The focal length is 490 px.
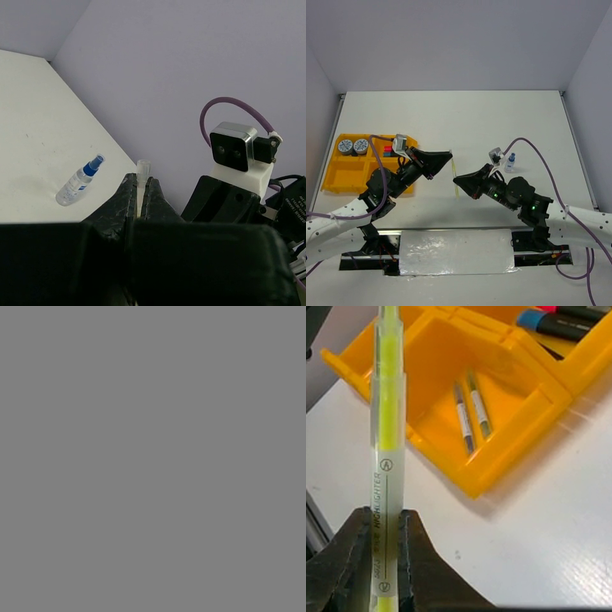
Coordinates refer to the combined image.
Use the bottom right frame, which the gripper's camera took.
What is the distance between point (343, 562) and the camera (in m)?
0.098

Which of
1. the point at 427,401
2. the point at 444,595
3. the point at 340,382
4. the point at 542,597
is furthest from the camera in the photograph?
the point at 340,382

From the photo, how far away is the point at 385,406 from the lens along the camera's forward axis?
0.130 metres

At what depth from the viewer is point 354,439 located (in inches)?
23.24

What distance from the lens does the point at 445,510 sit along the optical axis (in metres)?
0.449

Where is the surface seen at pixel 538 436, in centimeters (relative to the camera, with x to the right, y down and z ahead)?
(6.6, -1.9, 42.0)

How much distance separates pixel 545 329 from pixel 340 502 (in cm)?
28.4

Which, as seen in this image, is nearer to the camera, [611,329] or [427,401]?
[611,329]

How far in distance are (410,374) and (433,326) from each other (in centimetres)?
5.5

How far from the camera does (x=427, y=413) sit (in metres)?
0.538

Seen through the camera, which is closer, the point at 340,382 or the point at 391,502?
the point at 391,502

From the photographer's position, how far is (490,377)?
1.678ft

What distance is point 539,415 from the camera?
0.409m

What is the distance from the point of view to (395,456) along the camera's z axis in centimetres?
13.3

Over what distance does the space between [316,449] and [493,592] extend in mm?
349

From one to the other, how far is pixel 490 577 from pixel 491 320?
0.223 metres

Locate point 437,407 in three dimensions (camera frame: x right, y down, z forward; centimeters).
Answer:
(-2.5, -5.6, 53.5)

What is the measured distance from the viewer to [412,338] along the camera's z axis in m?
0.499

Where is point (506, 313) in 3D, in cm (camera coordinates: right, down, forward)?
(5.1, -15.9, 54.1)

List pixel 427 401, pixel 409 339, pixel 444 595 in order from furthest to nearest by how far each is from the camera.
pixel 427 401 > pixel 409 339 > pixel 444 595

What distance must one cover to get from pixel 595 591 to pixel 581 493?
8.0 centimetres

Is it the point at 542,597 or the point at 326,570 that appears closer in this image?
the point at 326,570

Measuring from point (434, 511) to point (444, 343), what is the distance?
18.2cm
